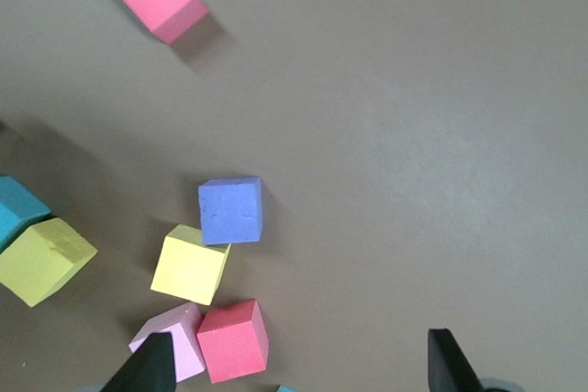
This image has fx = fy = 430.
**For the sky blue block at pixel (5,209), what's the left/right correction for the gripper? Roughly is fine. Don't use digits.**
Left thirty-one centimetres

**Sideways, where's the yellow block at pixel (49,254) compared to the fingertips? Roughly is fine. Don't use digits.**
Left twenty-seven centimetres

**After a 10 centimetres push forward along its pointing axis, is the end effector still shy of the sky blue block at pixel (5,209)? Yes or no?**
Yes

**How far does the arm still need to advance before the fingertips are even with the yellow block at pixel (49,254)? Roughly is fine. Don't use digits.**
Twenty-seven centimetres

